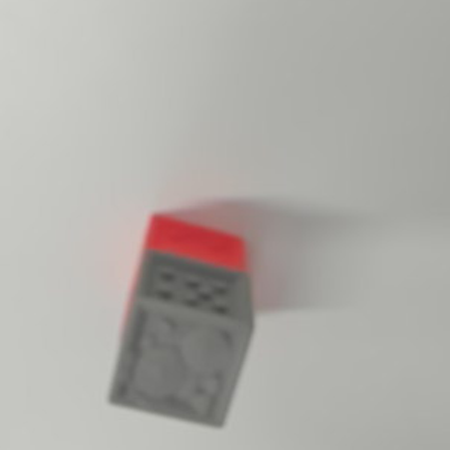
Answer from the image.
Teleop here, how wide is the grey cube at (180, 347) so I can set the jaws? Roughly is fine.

~0.05 meters

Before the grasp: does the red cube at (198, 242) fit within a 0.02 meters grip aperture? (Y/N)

N

